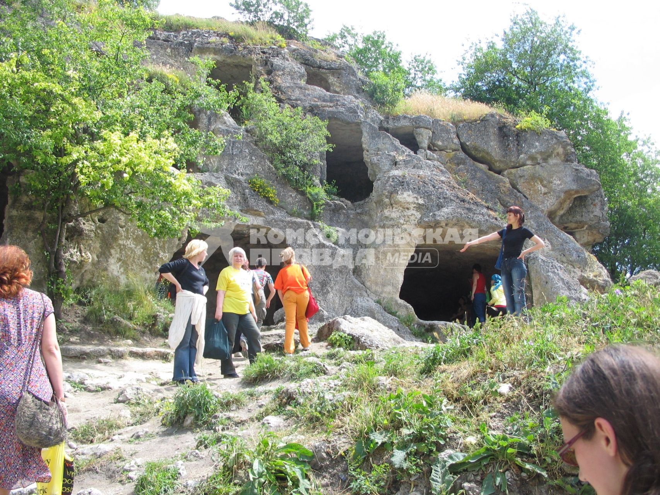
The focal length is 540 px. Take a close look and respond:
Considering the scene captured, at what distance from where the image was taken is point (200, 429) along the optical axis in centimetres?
476

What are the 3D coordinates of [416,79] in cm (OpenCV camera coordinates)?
(398, -777, 2494)

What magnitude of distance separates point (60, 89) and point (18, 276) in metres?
5.91

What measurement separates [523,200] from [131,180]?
10.2 metres

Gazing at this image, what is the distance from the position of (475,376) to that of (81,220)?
7.93 m

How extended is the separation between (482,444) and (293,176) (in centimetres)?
973

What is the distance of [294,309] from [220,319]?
1.45m

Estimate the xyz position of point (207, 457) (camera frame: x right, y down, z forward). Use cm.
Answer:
(-94, 161, 414)

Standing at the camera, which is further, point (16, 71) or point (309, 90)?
point (309, 90)

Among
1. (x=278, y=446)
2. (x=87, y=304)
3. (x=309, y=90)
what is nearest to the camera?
(x=278, y=446)

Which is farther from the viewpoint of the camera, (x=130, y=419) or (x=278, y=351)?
(x=278, y=351)

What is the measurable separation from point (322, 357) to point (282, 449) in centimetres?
307

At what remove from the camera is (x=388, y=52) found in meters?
23.3

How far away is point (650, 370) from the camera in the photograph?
120cm

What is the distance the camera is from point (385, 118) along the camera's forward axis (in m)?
15.4

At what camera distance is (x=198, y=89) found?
456 inches

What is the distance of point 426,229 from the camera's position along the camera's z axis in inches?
499

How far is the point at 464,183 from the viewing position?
14359 millimetres

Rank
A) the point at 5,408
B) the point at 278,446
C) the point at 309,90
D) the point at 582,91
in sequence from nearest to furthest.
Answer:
the point at 5,408
the point at 278,446
the point at 309,90
the point at 582,91

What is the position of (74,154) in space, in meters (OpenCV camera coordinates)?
(-3.65, -1.32, 7.72)

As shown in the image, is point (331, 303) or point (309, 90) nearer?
point (331, 303)

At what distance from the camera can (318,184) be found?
1312 cm

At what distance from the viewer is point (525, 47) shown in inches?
830
